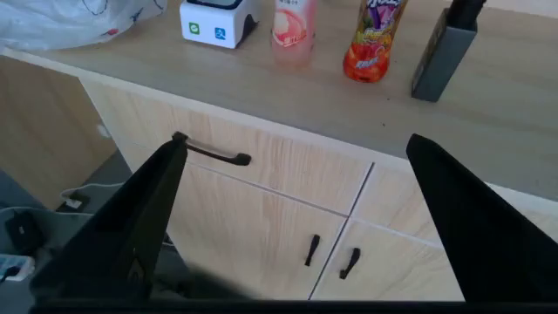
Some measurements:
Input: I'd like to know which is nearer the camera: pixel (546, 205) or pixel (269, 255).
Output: pixel (546, 205)
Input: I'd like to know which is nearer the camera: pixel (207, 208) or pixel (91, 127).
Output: pixel (207, 208)
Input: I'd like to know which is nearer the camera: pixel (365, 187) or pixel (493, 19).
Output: pixel (365, 187)
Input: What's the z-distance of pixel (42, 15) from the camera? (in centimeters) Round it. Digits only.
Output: 41
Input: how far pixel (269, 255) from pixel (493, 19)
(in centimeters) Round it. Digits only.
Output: 71
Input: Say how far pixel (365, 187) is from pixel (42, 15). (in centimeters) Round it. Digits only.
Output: 52
